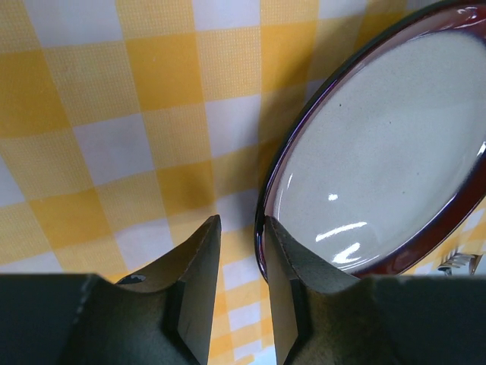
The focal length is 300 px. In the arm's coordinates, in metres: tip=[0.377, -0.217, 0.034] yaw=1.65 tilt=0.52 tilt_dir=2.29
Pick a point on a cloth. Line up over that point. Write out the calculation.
Cloth: at (147, 110)
Where the gripper would land: (233, 209)
Error right in the image ≈ -0.033 m
Error up in the image ≈ 0.059 m
Image right, in the arm's axes = (cos(yaw), sin(yaw)) = (cos(1.65), sin(1.65)) = (-0.079, 0.997)
Image up, in the arm's axes = (-sin(yaw), cos(yaw)) = (-0.997, -0.079)
Move = error right · image right + error up · image up = -0.033 · (-0.079, 0.997) + 0.059 · (-0.997, -0.079) = (-0.056, -0.038) m
Target = tip + move = (0.377, -0.217) + (-0.056, -0.038) = (0.321, -0.255) m
Distance to move = √((-0.056)² + (-0.038)²) = 0.068 m
Lined up already (within 0.02 m)? 0.068 ≥ 0.02, so no
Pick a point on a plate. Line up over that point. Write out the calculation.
Plate: at (377, 172)
Where the gripper would land: (233, 209)
Error right in the image ≈ 0.092 m
Error up in the image ≈ 0.005 m
Image right, in the arm's axes = (cos(yaw), sin(yaw)) = (cos(1.65), sin(1.65)) = (-0.079, 0.997)
Image up, in the arm's axes = (-sin(yaw), cos(yaw)) = (-0.997, -0.079)
Move = error right · image right + error up · image up = 0.092 · (-0.079, 0.997) + 0.005 · (-0.997, -0.079) = (-0.012, 0.091) m
Target = tip + move = (0.377, -0.217) + (-0.012, 0.091) = (0.365, -0.126) m
Distance to move = √((-0.012)² + 0.091²) = 0.092 m
Lined up already (within 0.02 m)? 0.092 ≥ 0.02, so no
